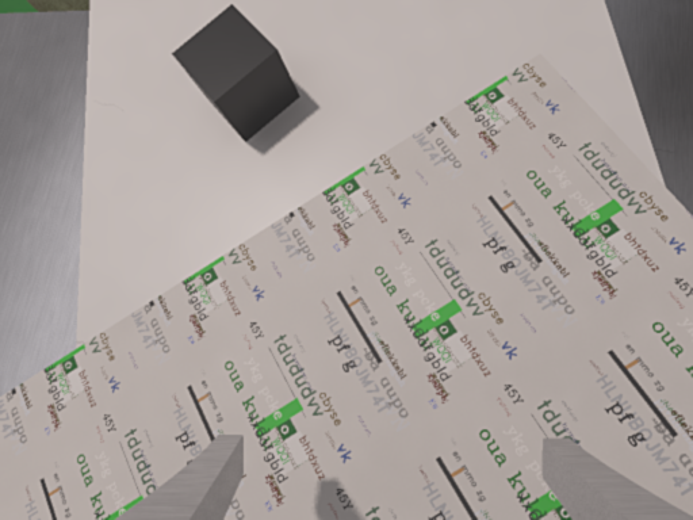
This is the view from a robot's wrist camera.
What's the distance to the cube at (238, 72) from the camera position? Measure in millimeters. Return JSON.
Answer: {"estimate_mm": 194}
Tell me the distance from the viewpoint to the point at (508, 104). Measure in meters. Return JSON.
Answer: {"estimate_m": 0.204}
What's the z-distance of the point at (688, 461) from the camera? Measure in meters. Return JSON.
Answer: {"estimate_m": 0.160}
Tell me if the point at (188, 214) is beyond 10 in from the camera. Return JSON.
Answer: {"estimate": false}
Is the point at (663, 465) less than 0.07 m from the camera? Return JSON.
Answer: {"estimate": false}
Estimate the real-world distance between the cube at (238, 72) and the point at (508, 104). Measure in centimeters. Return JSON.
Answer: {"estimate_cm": 11.0}
